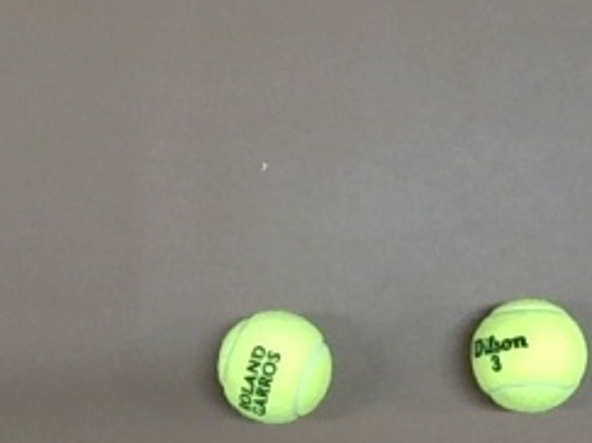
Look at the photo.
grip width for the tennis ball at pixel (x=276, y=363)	6.6 centimeters
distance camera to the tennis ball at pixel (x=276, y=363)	54.2 centimeters
